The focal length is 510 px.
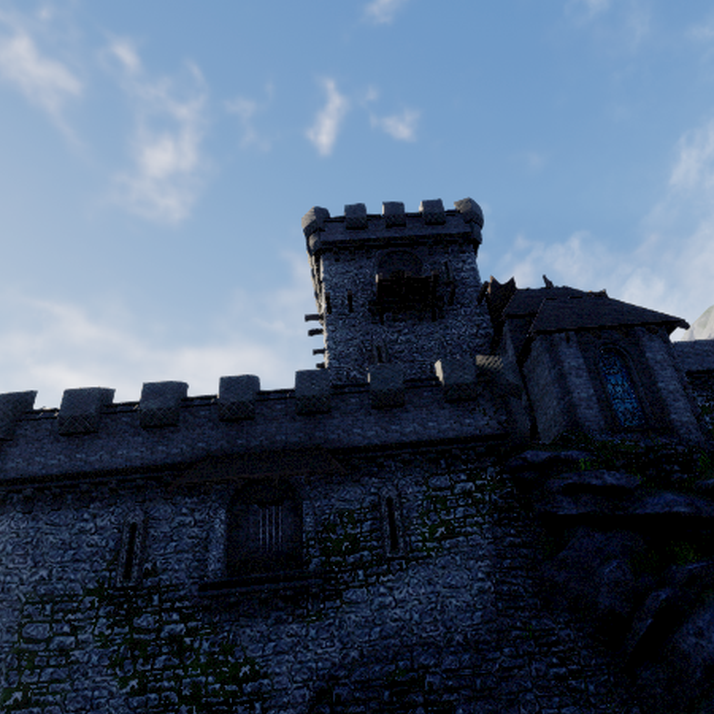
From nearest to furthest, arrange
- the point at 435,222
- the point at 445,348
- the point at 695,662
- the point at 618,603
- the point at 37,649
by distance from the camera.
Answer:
the point at 695,662 → the point at 618,603 → the point at 37,649 → the point at 445,348 → the point at 435,222

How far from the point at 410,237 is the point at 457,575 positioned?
850 inches

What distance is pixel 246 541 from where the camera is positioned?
18.8 metres

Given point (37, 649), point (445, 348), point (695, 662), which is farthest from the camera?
point (445, 348)

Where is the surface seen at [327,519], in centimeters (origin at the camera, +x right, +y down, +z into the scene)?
(-103, 607, 1871)

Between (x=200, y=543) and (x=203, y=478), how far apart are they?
235 cm

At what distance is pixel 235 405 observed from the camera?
20352 mm

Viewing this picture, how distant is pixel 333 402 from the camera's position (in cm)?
2075

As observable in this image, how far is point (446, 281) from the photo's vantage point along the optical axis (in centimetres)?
3089

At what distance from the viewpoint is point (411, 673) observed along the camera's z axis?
15691 millimetres

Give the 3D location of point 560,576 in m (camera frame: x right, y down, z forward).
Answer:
(7.08, 7.63, 16.75)

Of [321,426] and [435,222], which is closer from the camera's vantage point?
[321,426]

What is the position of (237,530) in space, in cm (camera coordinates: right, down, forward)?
(-439, 651, 1905)

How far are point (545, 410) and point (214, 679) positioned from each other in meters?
16.4

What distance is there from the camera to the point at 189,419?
20619mm

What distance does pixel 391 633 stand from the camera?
1664 cm

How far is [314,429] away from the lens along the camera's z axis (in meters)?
20.2

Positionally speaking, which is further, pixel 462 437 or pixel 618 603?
pixel 462 437

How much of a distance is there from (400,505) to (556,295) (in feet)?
53.2

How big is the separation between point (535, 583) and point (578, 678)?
3022mm

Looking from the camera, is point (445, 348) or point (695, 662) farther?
point (445, 348)

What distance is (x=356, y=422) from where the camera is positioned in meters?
20.2

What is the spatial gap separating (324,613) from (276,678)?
2.37 metres
